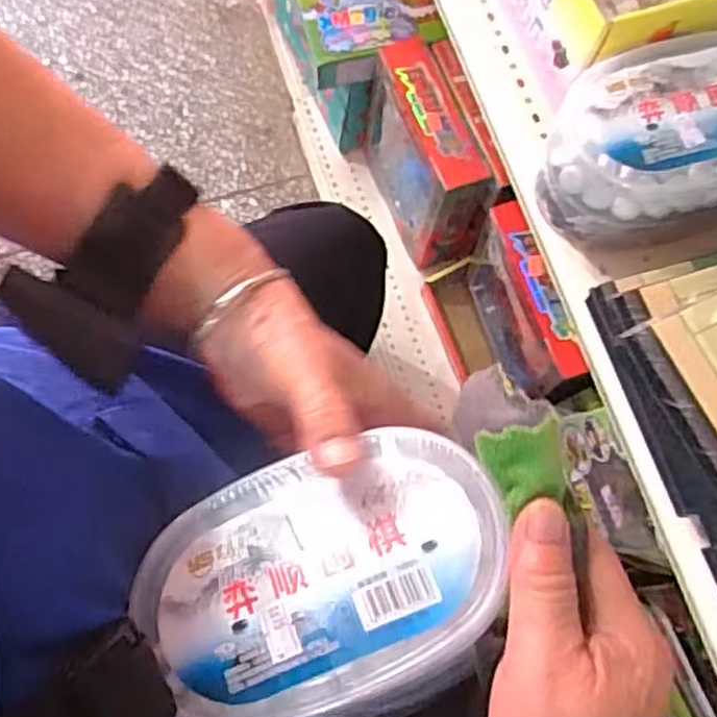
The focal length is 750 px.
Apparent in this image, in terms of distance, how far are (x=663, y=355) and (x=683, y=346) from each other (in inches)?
0.40

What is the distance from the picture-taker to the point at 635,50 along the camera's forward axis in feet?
1.525

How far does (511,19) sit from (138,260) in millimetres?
364

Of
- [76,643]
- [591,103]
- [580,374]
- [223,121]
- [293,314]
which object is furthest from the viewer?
[223,121]

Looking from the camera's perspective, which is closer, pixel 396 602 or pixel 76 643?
pixel 76 643

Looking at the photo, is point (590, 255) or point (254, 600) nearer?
point (254, 600)

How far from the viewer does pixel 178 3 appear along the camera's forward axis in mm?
1270

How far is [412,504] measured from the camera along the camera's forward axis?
288 millimetres

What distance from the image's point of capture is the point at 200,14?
4.177 feet

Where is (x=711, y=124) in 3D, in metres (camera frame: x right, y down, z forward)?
(0.199, -0.133, 0.452)

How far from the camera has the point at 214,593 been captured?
289mm

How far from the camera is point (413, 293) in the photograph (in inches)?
38.49

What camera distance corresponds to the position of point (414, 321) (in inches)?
38.64

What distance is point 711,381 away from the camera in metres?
0.382

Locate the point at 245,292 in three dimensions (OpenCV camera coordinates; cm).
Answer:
(-5.1, -2.9, 32.4)

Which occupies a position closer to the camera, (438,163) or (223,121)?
(438,163)

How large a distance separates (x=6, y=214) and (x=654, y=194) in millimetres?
364

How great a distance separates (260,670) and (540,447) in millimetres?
131

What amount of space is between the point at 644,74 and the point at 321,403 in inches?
12.03

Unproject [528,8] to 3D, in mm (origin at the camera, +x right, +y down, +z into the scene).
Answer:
(114, -239, 529)

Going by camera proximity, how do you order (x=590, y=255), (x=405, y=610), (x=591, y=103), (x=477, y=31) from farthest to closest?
(x=477, y=31), (x=590, y=255), (x=591, y=103), (x=405, y=610)

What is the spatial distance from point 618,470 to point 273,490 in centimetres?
43.7

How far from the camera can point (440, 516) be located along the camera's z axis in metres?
0.285
